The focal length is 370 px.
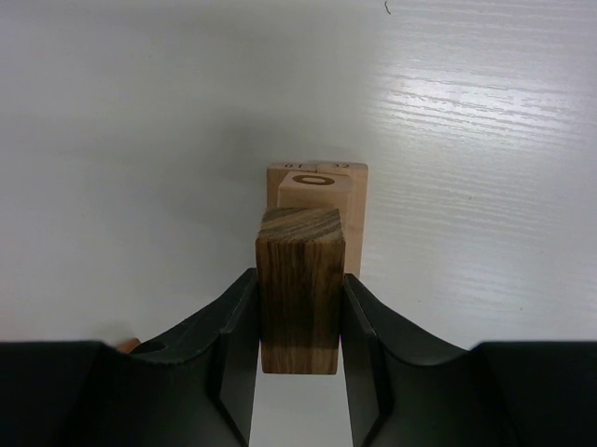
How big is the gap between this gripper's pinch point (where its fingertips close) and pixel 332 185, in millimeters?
42

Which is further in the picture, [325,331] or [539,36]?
[539,36]

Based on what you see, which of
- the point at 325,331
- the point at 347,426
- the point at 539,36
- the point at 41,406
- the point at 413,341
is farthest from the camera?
the point at 347,426

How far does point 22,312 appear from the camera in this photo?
0.801 ft

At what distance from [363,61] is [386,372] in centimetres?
14.7

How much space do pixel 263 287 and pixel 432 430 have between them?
0.083 metres

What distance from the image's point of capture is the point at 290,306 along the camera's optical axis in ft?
0.423

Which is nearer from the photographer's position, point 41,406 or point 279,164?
point 41,406

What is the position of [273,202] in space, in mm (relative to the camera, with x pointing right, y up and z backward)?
(-16, 13, -186)

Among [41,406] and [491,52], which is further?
[491,52]

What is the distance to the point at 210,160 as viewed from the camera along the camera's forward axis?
193 millimetres

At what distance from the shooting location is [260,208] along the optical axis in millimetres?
200

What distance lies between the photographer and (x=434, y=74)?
0.168 m

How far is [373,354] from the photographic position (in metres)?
0.074

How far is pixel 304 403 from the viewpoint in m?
0.246

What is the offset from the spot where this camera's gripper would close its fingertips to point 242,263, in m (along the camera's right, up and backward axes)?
(-0.033, 0.001, -0.064)

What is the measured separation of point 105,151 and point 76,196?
3.5 centimetres

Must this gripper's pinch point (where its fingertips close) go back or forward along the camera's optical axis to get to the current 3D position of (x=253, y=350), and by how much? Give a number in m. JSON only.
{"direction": "back", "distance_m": 0.035}

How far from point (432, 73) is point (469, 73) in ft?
0.055

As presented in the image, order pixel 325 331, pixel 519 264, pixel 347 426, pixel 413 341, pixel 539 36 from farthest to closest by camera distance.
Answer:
1. pixel 347 426
2. pixel 519 264
3. pixel 539 36
4. pixel 325 331
5. pixel 413 341

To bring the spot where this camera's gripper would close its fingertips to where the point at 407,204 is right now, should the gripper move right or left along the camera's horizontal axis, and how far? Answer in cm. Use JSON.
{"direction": "right", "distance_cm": 5.6}

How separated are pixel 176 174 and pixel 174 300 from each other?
0.080m

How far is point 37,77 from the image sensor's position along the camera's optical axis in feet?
0.613

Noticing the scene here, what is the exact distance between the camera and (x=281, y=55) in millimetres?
172

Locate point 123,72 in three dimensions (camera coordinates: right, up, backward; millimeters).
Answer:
(-91, 78, -182)

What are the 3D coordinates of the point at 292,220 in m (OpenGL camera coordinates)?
(-0.005, 0.003, -0.133)

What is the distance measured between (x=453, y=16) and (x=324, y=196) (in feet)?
0.326
